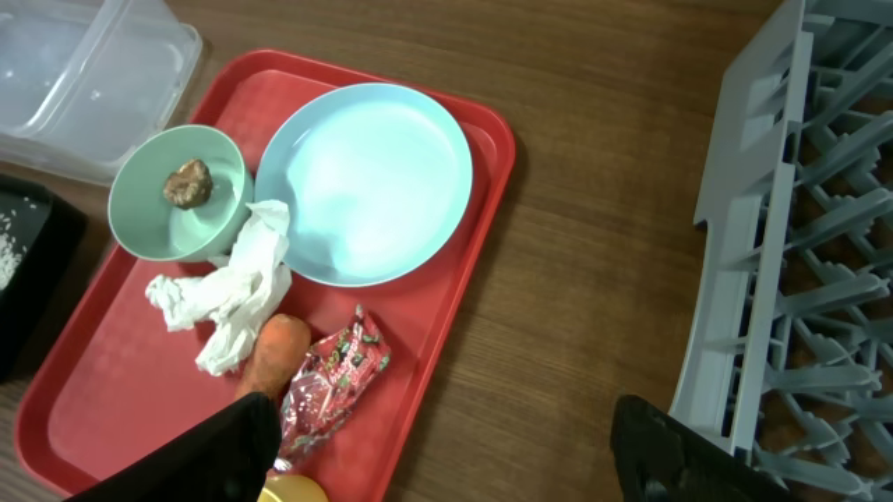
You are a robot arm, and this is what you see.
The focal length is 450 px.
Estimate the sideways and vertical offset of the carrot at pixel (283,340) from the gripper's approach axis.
left 11.5 centimetres / down 12.3 centimetres

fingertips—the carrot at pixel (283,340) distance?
~25.8 centimetres

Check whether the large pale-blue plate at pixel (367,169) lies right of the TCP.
no

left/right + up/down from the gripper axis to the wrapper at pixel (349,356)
left 7.0 centimetres / down 14.1 centimetres

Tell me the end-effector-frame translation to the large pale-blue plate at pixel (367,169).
left 6.7 centimetres / down 2.9 centimetres / forward 31.8 centimetres

